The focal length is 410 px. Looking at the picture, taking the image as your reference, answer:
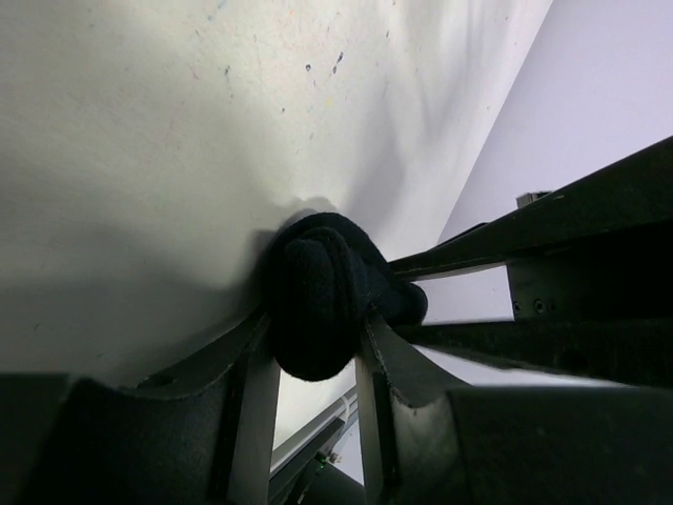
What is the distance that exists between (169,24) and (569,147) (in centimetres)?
61.1

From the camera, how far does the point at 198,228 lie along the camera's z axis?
0.10m

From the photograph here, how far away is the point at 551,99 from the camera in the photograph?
57.0 centimetres

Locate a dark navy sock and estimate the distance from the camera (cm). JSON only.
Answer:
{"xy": [321, 300], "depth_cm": 11.8}

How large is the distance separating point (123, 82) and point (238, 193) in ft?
0.14

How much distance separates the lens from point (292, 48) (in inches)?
3.82

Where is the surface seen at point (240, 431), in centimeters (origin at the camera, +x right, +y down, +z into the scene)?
(-1.7, 3.2, 7.5)

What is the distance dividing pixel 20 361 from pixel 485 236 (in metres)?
0.13

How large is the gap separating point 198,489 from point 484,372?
55.8 cm

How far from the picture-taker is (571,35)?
0.57 meters

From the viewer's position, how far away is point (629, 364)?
10.9 cm

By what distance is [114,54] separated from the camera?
6.0cm

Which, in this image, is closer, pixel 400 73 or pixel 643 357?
pixel 643 357

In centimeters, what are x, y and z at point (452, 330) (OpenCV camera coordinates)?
(4.0, 2.6, 14.0)

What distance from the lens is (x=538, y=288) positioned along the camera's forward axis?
16.6 centimetres

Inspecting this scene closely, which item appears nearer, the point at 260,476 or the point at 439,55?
the point at 260,476

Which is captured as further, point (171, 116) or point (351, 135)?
point (351, 135)

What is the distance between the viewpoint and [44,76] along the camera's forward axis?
5.3cm
